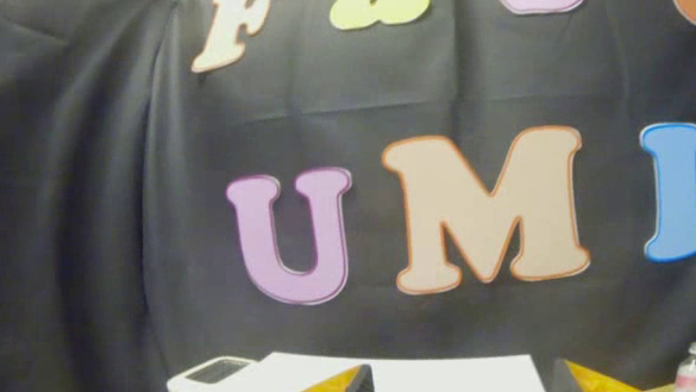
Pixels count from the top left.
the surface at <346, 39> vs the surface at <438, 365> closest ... the surface at <438, 365>
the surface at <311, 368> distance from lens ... 20 inches
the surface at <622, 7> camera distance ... 22 inches
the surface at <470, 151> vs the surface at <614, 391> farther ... the surface at <470, 151>
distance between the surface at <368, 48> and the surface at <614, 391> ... 30 inches
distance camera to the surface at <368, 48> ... 29 inches
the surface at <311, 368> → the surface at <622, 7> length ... 38 inches
